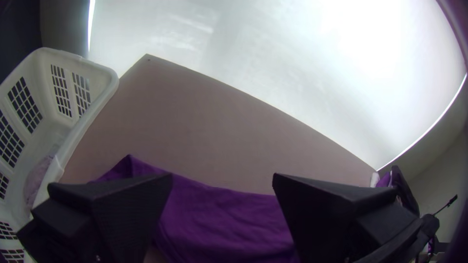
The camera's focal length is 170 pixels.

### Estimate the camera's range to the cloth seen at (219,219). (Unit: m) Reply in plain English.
Roughly 0.212 m from the viewpoint.

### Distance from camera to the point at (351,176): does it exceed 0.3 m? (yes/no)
Yes.

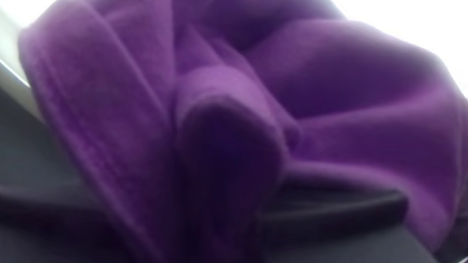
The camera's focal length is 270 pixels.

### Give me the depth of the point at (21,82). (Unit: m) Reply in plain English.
Maybe 1.089 m.

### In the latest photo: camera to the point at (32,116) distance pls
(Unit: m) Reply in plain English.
Somewhere near 1.532 m.

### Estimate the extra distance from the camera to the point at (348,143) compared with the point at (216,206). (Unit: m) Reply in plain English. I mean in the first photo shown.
My estimate is 0.464 m.

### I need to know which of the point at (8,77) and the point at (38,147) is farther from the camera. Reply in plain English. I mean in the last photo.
The point at (38,147) sits farther back.

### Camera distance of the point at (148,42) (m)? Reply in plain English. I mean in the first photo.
I'd estimate 0.465 m.

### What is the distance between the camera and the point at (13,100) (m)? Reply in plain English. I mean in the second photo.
Looks like 1.386 m.

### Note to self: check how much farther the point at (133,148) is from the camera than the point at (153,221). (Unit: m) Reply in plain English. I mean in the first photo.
by 0.160 m

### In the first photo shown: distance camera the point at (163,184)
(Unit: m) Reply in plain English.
Close to 0.091 m.

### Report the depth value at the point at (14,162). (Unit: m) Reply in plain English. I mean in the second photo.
Around 1.411 m.

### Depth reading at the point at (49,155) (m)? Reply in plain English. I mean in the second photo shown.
1.586 m from the camera.

